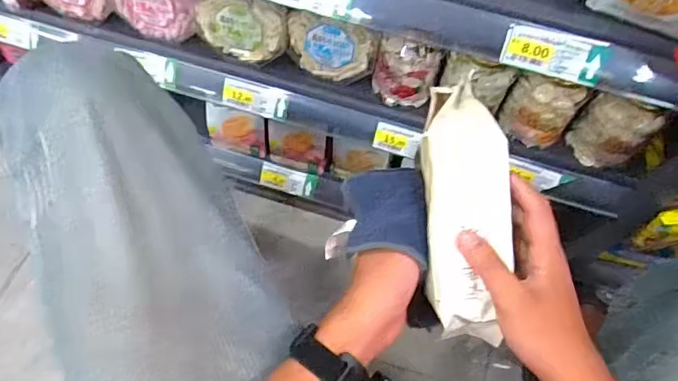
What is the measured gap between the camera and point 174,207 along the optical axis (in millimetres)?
373

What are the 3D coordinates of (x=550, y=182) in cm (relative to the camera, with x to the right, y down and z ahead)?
(28.1, -1.0, 66.3)

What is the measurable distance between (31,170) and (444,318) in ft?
1.038

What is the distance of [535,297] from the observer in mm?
358

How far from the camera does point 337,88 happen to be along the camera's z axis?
2.339ft

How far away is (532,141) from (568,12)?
0.179 m

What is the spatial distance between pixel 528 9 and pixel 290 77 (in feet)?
1.076

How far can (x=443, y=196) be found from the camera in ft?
1.246

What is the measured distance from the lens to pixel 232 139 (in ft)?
2.744

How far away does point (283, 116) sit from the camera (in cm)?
69.9

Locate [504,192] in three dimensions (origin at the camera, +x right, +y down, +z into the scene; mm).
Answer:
(125, 1, 378)

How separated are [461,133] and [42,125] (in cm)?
30.3

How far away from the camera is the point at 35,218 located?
1.143ft

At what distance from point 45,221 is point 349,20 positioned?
0.421 metres

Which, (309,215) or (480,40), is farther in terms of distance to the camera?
(309,215)

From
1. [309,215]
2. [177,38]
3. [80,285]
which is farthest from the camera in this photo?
[309,215]

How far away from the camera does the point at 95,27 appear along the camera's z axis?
2.353ft

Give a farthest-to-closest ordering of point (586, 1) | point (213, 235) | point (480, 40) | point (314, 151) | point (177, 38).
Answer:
point (314, 151)
point (177, 38)
point (480, 40)
point (586, 1)
point (213, 235)

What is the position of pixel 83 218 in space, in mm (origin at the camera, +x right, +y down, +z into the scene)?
(-176, 19, 345)

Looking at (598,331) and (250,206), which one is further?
(250,206)

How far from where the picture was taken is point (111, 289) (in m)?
0.343

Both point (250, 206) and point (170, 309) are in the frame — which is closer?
point (170, 309)

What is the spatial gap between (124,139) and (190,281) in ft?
0.372
